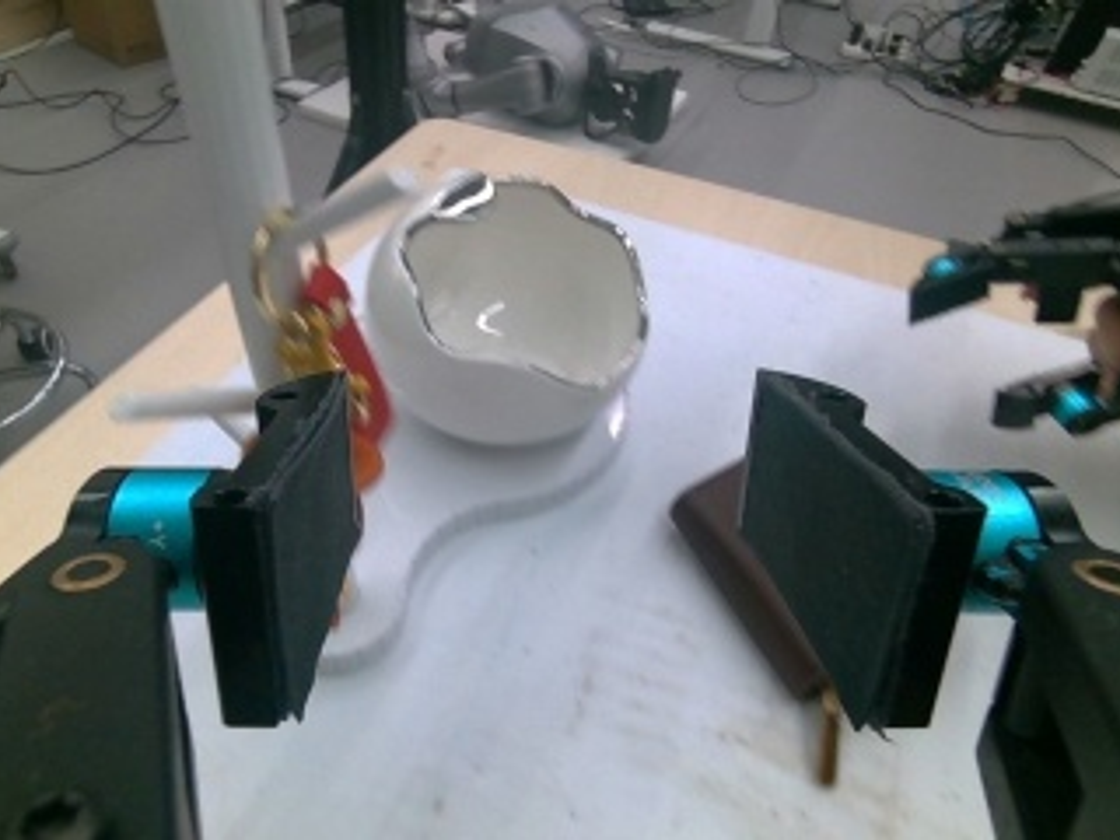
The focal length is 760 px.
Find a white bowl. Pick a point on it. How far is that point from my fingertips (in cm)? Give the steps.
Where the fingertips would meet: pixel (548, 470), depth ≈ 11.4 cm
White bowl: pixel (505, 306), depth ≈ 40.0 cm
Ahead = object depth − fingertip depth = 40.0 − 11.4 = 28.6 cm
Right of the fingertips ≈ 0.2 cm
Down from the fingertips ≈ -6.7 cm
Distance = √(ahead² + right² + down²) = √(28.6² + 0.2² + (-6.7)²) = 29.4 cm
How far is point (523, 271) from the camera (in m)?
0.398
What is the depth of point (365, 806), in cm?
27.1
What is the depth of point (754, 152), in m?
1.953
